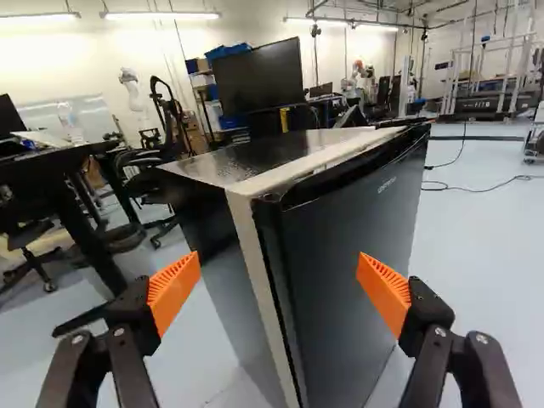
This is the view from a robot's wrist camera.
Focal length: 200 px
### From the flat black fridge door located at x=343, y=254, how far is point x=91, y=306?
1605 mm

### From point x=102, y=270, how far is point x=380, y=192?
1294 mm

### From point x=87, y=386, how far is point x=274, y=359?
352 mm

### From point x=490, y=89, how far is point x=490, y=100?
644 mm

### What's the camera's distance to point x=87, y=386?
91 mm

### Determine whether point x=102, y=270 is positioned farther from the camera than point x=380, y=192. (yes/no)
Yes

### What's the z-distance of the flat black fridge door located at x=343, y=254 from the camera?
281 mm

